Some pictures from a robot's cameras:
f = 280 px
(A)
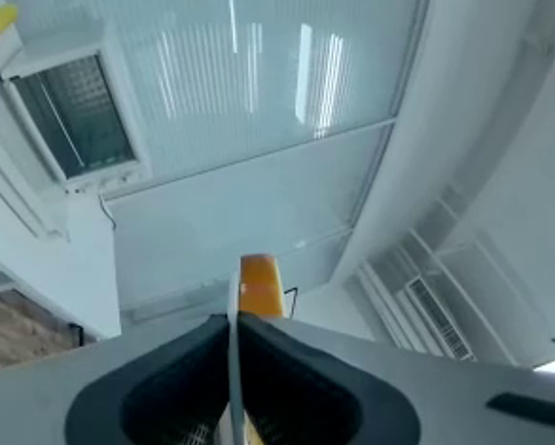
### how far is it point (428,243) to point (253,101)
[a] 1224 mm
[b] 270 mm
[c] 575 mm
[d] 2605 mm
d

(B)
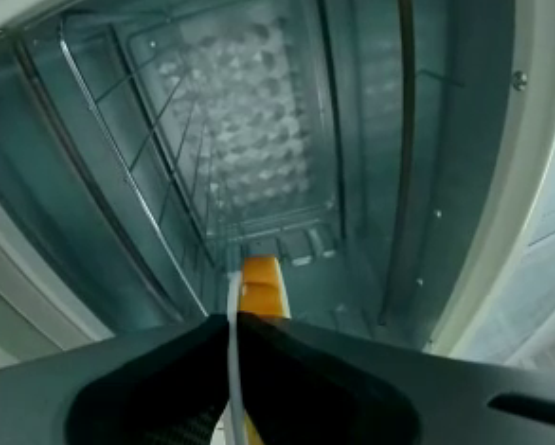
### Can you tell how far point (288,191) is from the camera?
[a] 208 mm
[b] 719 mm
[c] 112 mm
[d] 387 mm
d

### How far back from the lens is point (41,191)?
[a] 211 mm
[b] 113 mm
b

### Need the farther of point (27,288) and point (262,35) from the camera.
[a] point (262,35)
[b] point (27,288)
a

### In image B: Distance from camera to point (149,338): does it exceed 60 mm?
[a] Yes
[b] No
a

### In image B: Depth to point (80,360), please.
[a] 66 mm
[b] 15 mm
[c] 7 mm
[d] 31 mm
a

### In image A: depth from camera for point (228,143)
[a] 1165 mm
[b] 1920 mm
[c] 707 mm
a

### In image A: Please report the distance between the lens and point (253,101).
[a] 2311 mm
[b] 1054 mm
b

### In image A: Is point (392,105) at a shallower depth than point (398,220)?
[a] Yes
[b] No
a

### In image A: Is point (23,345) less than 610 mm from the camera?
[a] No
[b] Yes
a

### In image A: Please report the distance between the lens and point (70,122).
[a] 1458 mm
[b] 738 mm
b

